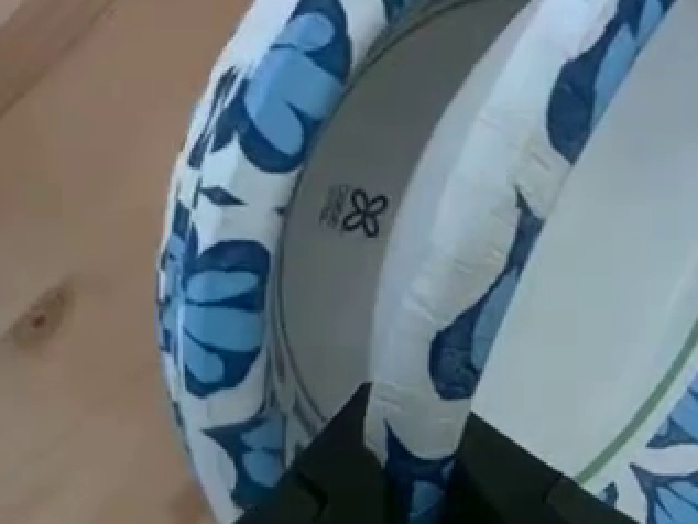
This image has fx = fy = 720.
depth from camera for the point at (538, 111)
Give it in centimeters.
Around 7 cm.

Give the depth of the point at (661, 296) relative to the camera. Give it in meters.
Around 0.17 m.

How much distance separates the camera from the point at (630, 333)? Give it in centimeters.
Around 17 cm.

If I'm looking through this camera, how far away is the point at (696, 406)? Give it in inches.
Around 7 in.

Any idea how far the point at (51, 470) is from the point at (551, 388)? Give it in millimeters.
Around 120 mm.

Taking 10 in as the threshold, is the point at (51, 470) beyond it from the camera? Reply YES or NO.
NO.

